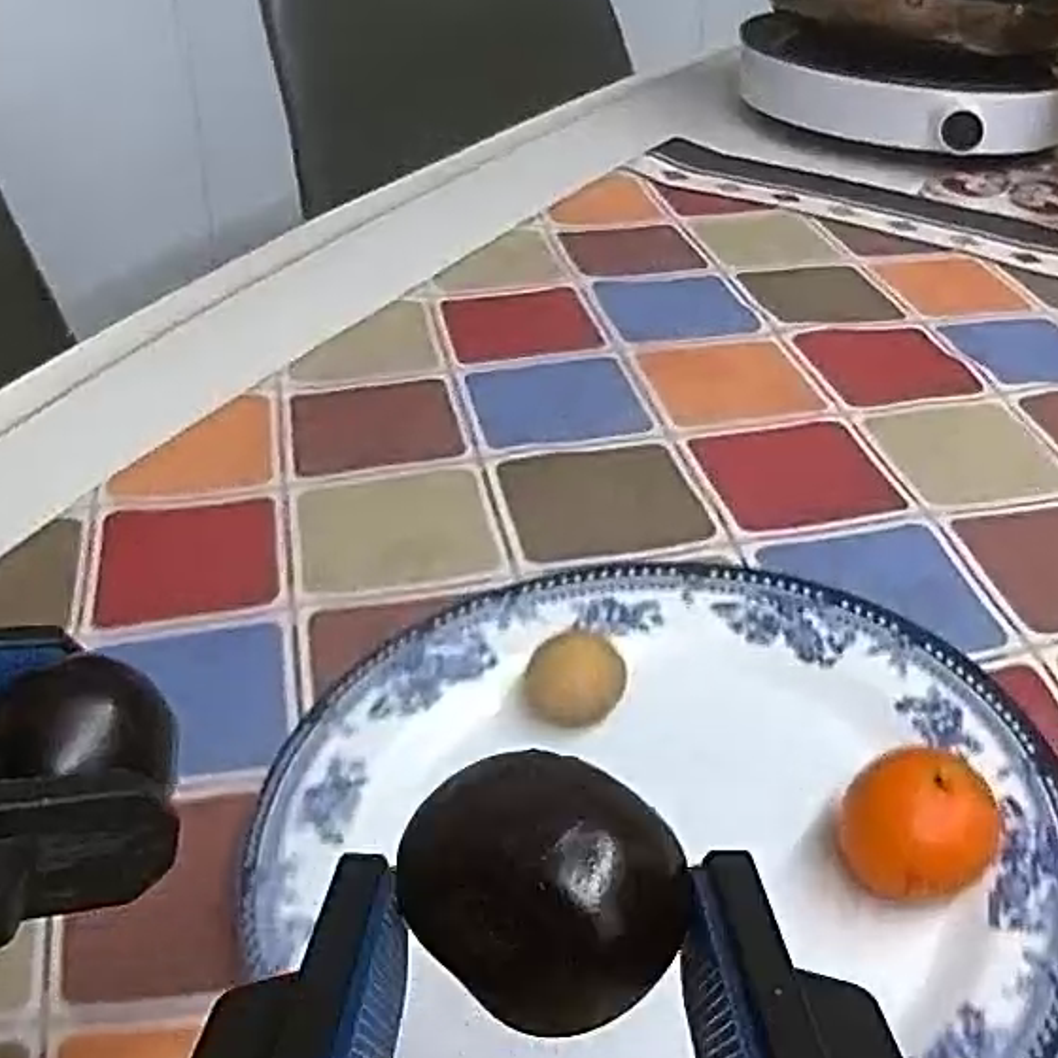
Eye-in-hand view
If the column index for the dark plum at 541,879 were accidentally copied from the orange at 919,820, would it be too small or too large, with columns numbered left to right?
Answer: Too large
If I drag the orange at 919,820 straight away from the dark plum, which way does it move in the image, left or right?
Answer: Right
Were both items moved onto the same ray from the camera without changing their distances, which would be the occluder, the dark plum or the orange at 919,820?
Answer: The dark plum
